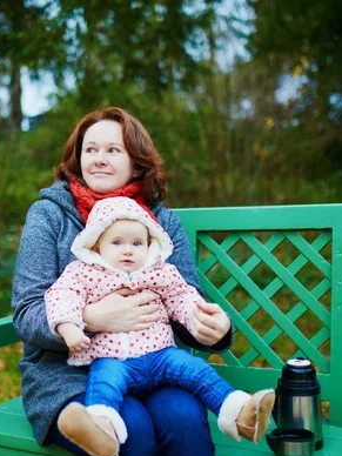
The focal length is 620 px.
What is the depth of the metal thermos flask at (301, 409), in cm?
225.6
